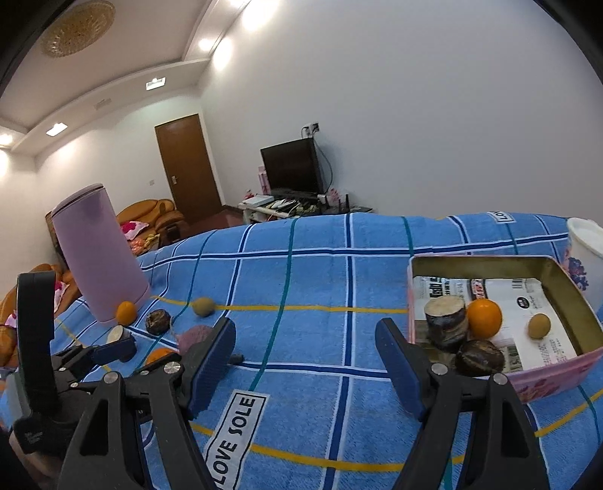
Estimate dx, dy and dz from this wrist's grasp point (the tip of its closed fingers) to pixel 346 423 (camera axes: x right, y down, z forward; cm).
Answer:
(2.8, 7.8, 0.2)

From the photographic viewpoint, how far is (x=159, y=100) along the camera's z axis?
9.461ft

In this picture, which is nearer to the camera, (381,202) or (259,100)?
(381,202)

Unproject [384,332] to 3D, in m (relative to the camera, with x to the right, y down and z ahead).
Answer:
(0.038, 0.034, 0.102)

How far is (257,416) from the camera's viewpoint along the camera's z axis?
0.147m

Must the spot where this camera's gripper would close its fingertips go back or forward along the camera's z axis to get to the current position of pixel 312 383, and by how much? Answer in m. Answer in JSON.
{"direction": "forward", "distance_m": 0.039}

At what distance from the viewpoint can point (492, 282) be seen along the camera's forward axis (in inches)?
8.03

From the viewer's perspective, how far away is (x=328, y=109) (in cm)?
139.4

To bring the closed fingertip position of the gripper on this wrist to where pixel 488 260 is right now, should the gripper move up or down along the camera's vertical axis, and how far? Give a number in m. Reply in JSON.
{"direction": "up", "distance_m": 0.036}

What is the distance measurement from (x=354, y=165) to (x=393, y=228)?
135.6cm

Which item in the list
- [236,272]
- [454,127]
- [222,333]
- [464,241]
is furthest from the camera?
[454,127]

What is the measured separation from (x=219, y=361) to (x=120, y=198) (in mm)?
4477

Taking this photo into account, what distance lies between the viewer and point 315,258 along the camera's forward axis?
0.293 meters

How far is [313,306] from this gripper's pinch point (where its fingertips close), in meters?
0.127

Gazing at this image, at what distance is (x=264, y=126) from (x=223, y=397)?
2.478 meters

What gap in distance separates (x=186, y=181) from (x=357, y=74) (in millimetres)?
3687

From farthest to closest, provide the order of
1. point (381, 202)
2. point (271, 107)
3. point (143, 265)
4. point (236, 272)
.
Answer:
point (271, 107), point (381, 202), point (143, 265), point (236, 272)

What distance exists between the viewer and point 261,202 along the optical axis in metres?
2.178

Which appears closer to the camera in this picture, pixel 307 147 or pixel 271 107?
pixel 307 147

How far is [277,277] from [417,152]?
46.49 inches

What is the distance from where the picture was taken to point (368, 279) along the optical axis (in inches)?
10.45

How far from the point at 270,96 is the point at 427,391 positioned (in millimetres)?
2400

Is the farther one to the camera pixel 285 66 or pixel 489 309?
pixel 285 66

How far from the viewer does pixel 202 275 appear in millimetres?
328

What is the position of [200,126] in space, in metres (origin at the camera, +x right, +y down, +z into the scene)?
(-1.979, -2.547, 3.550)

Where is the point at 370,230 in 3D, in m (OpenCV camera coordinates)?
(0.084, -0.038, 0.284)

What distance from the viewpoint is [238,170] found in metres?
3.091
